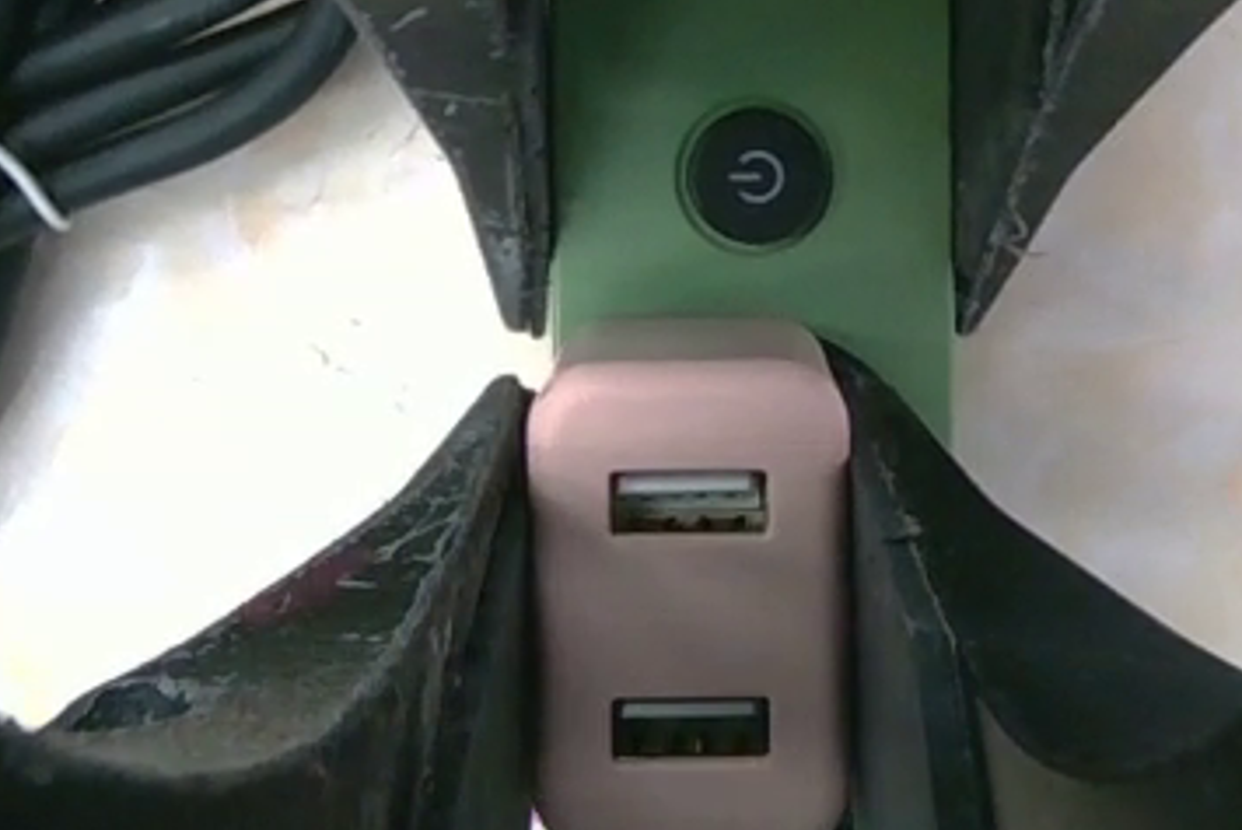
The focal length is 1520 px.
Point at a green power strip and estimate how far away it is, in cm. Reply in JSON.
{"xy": [694, 36], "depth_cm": 16.4}
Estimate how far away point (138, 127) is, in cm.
19.2
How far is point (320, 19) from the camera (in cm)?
18.9
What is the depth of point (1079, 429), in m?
0.200
